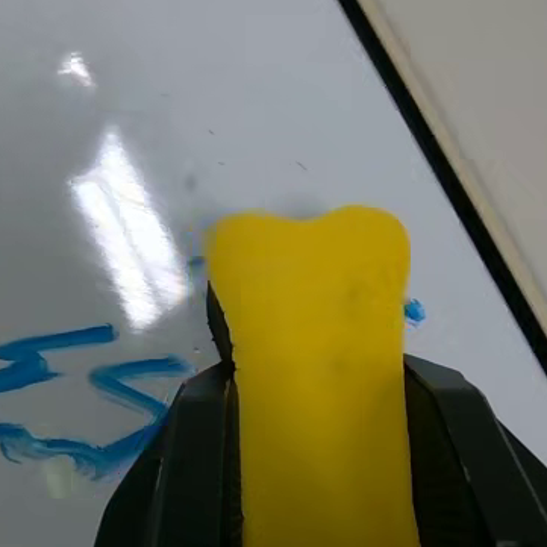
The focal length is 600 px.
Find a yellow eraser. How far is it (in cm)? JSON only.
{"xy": [306, 290], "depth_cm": 8.8}
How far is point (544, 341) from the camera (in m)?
0.12
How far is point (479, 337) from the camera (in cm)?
11.1
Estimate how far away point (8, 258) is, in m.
0.10
